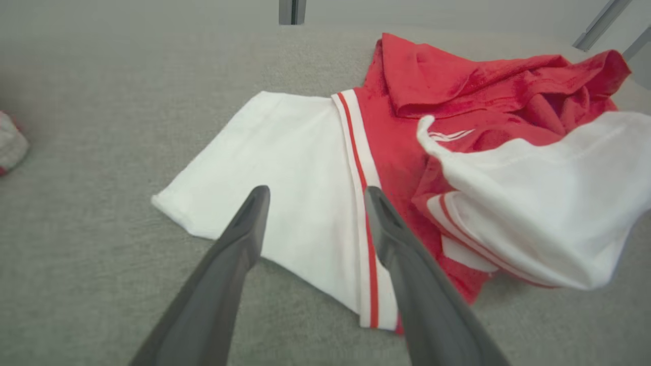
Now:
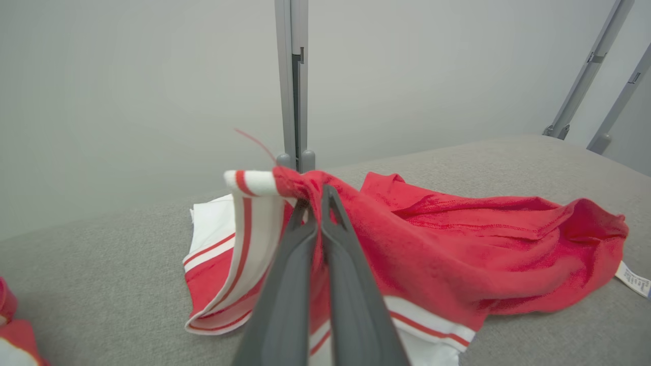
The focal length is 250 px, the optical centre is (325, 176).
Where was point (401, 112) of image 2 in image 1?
out of view
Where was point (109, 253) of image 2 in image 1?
[59, 27]
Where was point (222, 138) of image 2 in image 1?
out of view
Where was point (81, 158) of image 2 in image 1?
out of view
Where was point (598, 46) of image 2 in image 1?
out of view
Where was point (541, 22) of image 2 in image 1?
out of view
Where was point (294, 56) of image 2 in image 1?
out of view
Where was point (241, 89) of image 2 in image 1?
out of view
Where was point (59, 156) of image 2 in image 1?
out of view
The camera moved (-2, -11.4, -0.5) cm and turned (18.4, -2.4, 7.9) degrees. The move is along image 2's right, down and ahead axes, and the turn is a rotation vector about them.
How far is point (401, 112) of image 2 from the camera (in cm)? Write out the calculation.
Same point in image 1: out of view, so can't triangulate
Depth ≈ 72.1 cm
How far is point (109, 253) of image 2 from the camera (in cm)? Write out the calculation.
Same point in image 1: (59, 27)
Lens distortion: too large to triangulate
Depth ≈ 26.0 cm
